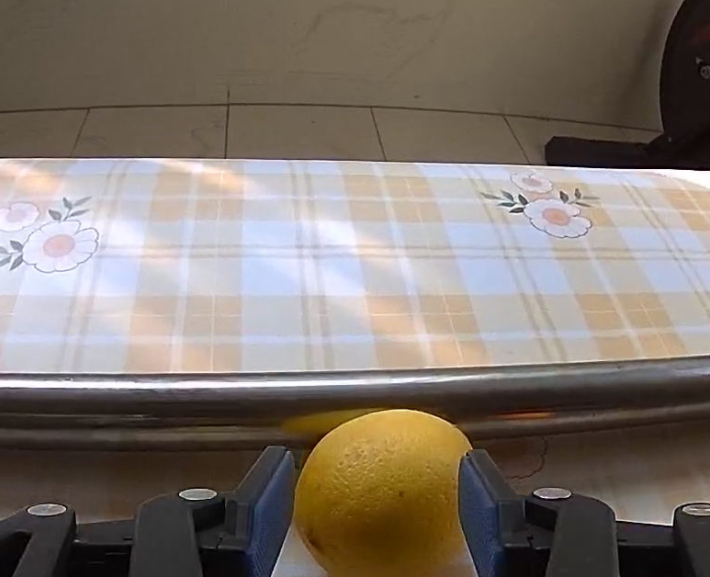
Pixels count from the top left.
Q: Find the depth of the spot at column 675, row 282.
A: 35.1cm
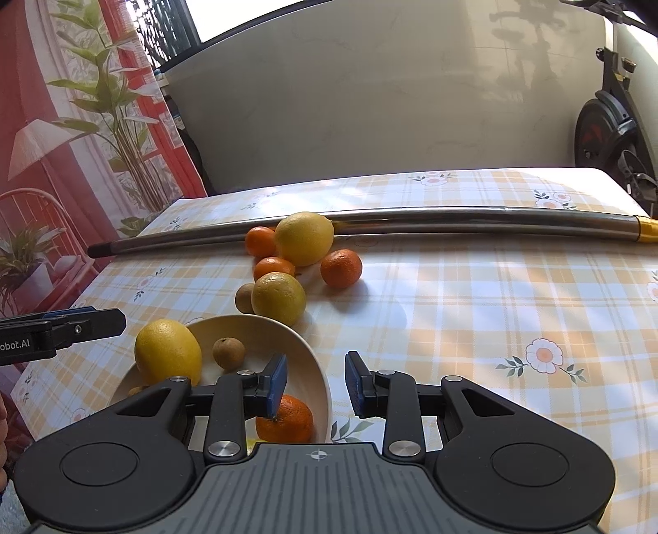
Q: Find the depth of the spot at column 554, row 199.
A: 29.6cm
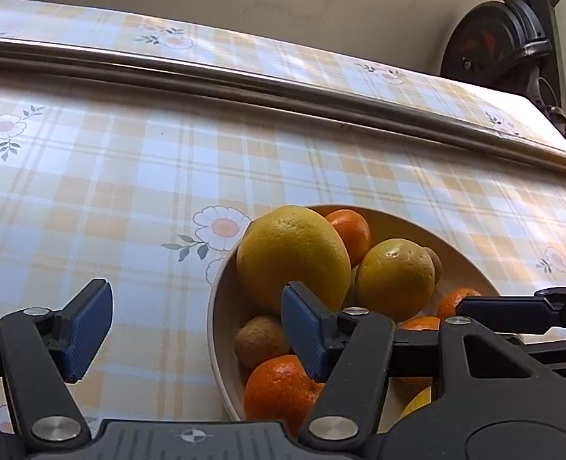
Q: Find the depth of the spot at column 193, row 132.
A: 36.0cm
